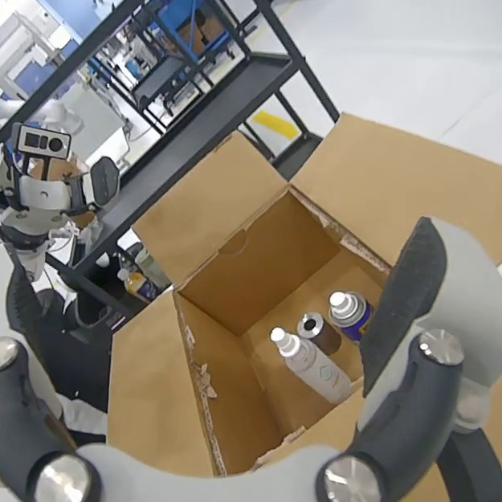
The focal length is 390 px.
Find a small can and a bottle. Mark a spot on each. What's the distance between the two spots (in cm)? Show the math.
Small can: at (350, 309), depth ≈ 41.1 cm
Bottle: at (304, 359), depth ≈ 40.6 cm
Offset in the image plane ≈ 7.1 cm
Depth offset = 41.1 − 40.6 = 0.5 cm
Distance = √(offset in the image plane² + depth offset²) = √(7.1² + 0.5²) = 7.1 cm
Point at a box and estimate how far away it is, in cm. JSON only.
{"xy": [254, 250], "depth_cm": 57.9}
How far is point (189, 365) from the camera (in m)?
0.436
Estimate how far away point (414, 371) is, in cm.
7.0
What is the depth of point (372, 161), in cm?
42.7
